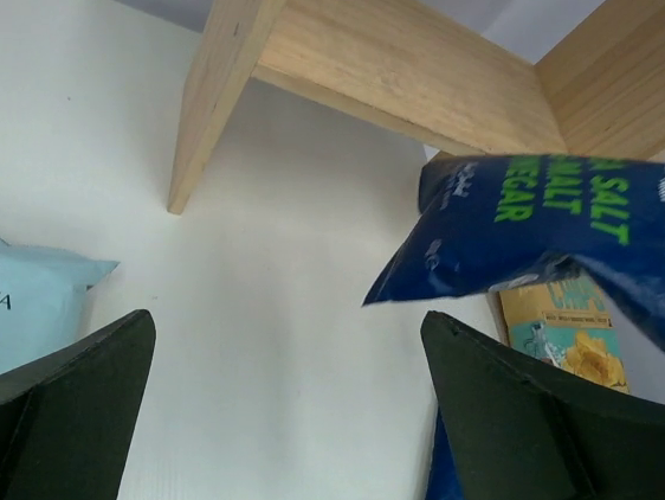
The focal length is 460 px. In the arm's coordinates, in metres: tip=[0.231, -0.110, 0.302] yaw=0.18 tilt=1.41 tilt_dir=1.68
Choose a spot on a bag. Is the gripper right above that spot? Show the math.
Bag: at (0, 306)
Going straight down, the gripper lands at: (131, 449)
Gap right in the picture ≈ -0.113 m
Gap up in the picture ≈ 0.071 m
Picture right, in the arm's axes = (cos(yaw), sin(yaw)) = (cos(0.18), sin(0.18)) = (0.984, 0.179)
Picture up, in the arm's axes = (-sin(yaw), cos(yaw)) = (-0.179, 0.984)
Move = gap right × picture right + gap up × picture up = -0.113 × (0.984, 0.179) + 0.071 × (-0.179, 0.984) = (-0.124, 0.050) m
Target = tip + move = (0.231, -0.110) + (-0.124, 0.050) = (0.107, -0.060) m
Length of the move = √((-0.124)² + 0.050²) = 0.134 m
Lined up (within 0.02 m)? 0.134 ≥ 0.02, so no
